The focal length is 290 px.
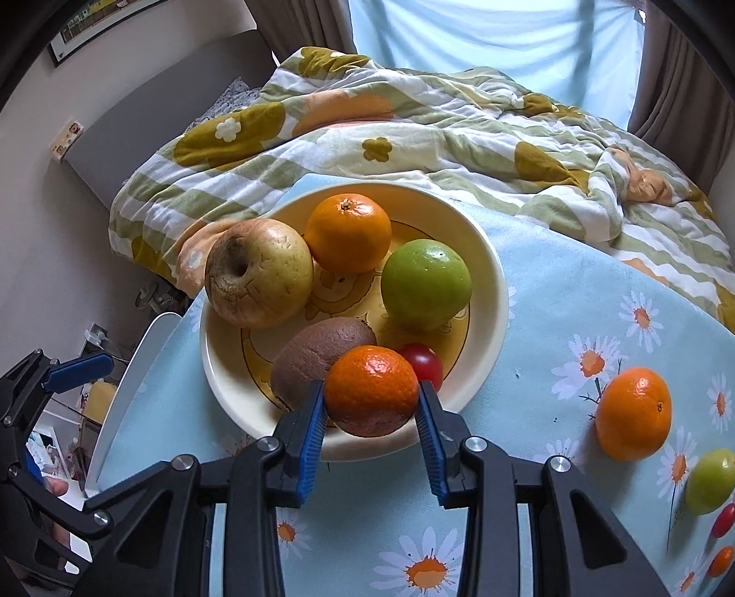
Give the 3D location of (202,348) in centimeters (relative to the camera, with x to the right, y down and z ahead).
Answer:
(-10.8, 3.1, 16.6)

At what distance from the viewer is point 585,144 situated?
0.540 metres

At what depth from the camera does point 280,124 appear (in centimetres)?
64.1

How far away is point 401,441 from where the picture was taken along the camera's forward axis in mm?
121

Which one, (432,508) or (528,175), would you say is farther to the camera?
(528,175)

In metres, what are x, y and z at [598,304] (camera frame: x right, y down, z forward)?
(0.176, 0.002, 0.169)

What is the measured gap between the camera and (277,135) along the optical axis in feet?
2.153

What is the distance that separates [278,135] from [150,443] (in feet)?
2.431

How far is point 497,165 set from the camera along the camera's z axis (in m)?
0.513

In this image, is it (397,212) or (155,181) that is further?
(155,181)

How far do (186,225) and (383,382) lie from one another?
2.335ft

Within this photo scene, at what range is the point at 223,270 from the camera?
0.522 ft

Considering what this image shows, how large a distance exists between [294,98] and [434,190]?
48.5 centimetres

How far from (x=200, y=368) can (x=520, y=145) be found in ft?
2.157

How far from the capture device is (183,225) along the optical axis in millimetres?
602

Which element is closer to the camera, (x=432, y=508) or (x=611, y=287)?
(x=432, y=508)

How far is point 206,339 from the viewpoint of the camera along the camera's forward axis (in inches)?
6.67

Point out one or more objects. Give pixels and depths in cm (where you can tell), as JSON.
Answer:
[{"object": "cream plate", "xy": [496, 287], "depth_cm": 15.4}, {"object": "cherry tomato", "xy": [423, 360], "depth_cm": 14.2}, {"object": "small mandarin", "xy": [371, 389], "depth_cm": 9.9}, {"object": "red tomato", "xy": [725, 520]}, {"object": "small green fruit", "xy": [712, 480]}, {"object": "tiny orange fruit", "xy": [720, 560]}]
